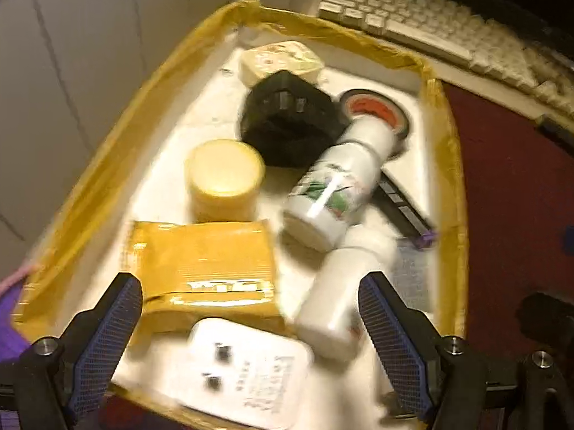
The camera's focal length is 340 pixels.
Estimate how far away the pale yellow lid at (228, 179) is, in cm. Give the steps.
Real size ~ 3.7 cm
Edges: (186, 181), (263, 179)
Size in the image = sqrt((263 - 186)**2 + (181 - 179)**2) = 77 px
Distance = focal length * real size / size in the image = 340 * 3.7 / 77 = 16.3 cm
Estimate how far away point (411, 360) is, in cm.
7.0
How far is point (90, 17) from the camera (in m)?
0.784
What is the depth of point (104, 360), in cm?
7.8
